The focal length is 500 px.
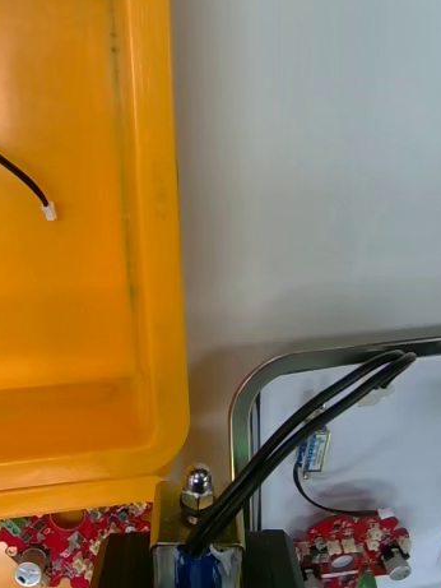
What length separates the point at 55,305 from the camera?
0.883 ft

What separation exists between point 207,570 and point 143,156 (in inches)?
5.91

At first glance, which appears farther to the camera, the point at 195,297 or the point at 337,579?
the point at 337,579

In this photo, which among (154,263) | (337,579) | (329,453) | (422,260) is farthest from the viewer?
(337,579)

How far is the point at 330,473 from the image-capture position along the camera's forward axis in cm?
33.6

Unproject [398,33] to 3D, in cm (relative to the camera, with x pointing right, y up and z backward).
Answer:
(9.3, 13.6, -26.8)

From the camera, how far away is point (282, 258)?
0.290m

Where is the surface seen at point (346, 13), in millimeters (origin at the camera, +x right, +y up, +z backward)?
(64, 143, -260)

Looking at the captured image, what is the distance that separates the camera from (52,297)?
268 millimetres

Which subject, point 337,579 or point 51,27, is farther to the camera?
point 337,579

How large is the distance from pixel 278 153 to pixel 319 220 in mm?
44

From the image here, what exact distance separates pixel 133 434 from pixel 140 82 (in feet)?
0.513

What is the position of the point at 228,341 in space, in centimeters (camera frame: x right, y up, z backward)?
(0.5, -2.8, -29.8)

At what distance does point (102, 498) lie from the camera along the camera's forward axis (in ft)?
0.766

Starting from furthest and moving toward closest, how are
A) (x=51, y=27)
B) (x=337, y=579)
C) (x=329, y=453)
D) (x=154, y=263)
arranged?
(x=337, y=579) > (x=329, y=453) > (x=51, y=27) > (x=154, y=263)

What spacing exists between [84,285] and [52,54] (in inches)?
4.48

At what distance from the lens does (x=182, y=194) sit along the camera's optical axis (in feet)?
0.883

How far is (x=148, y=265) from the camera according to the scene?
0.206 m

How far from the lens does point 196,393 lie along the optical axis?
0.303m

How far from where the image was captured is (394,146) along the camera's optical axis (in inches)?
11.21

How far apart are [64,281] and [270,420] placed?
0.152 metres

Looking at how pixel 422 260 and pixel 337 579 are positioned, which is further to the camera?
pixel 337 579

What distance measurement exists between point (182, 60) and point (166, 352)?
145 millimetres
